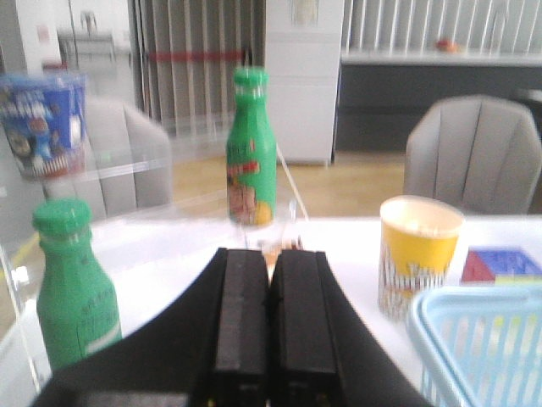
The range from the camera to the point at (141, 371) is 63 millimeters.
Going straight from the point at (329, 327) to the point at (428, 173) covers 1775 millimeters.
In the real scene, the point at (239, 374) and the point at (141, 371) are separated by 17 millimeters, point to point.
The depth at the point at (430, 169) is 1730 millimeters.
The camera is separated from the point at (401, 339) by 630 millimeters.
Of the two, the point at (428, 173) and the point at (166, 288), the one nearest the camera is the point at (166, 288).
The z-distance from the camera to the point at (239, 374) is 72 millimeters.
Looking through the camera, the point at (329, 327) is about 81 millimeters away.
